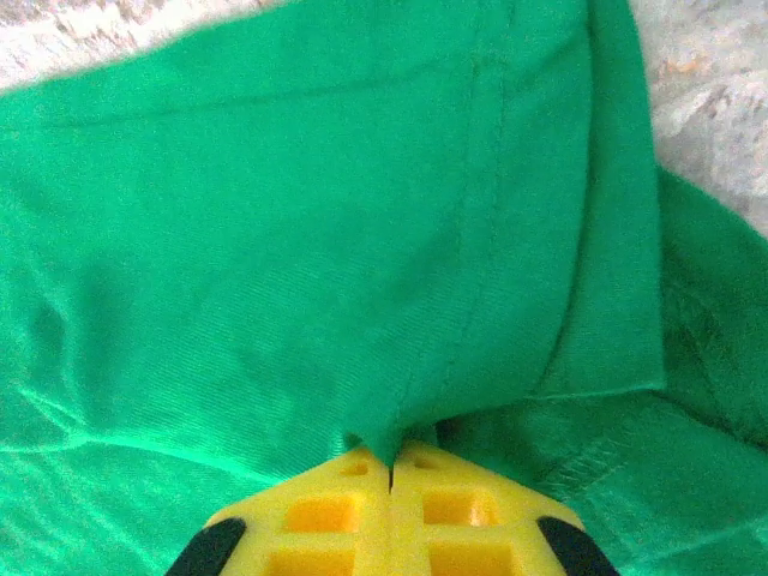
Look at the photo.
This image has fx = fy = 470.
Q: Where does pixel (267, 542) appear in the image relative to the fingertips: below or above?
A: below
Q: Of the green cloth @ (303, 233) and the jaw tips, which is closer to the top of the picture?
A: the green cloth @ (303, 233)
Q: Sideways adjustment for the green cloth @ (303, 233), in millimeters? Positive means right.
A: -20
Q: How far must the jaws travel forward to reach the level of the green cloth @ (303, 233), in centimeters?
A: 3.3
